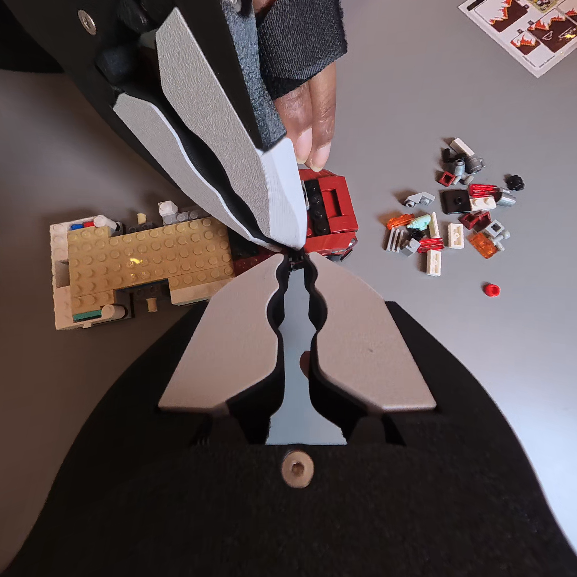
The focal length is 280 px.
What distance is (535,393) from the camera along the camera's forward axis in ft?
0.542

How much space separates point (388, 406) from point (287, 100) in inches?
4.06

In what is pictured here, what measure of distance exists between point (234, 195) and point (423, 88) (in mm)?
178

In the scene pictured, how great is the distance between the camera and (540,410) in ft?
0.538

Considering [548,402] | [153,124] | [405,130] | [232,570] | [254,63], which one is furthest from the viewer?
[405,130]

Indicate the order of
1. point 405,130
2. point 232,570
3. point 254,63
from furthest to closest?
1. point 405,130
2. point 254,63
3. point 232,570

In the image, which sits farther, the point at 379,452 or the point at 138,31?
the point at 138,31

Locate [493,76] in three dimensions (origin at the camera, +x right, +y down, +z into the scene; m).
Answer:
(0.153, -0.159, 0.193)

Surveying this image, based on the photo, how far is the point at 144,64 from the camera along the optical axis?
0.105 metres

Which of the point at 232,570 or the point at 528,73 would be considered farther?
the point at 528,73

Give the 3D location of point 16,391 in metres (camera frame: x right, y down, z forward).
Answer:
(-0.167, 0.063, 0.180)

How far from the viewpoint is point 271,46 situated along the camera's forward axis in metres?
0.079

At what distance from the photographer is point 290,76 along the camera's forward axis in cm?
8.5

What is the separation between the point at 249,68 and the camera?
7.4 centimetres

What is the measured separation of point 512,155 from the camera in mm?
185

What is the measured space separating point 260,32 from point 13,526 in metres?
0.272

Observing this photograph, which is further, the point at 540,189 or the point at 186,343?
the point at 540,189

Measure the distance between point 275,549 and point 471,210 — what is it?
0.205 m

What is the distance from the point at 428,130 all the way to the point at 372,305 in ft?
0.556

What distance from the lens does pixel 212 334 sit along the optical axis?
8.4cm

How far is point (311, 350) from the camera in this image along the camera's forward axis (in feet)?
0.258

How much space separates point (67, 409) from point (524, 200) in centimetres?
32.4

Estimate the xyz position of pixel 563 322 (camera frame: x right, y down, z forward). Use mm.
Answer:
(173, 21, 169)
